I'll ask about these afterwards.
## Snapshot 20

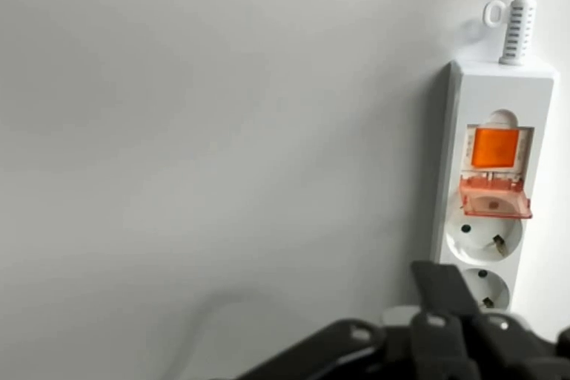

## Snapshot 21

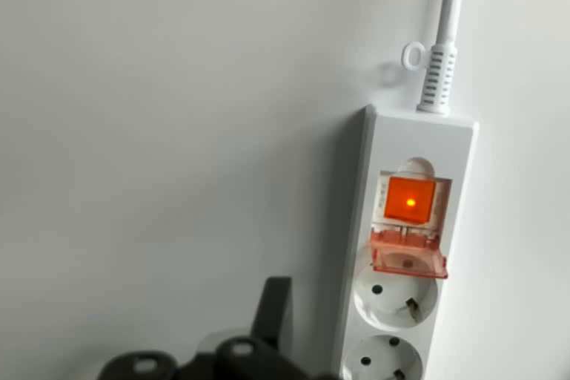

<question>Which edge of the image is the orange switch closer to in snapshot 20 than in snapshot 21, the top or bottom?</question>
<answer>top</answer>
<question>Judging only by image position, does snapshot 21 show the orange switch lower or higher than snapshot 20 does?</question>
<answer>lower</answer>
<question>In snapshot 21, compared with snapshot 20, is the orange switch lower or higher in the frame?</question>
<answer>lower</answer>
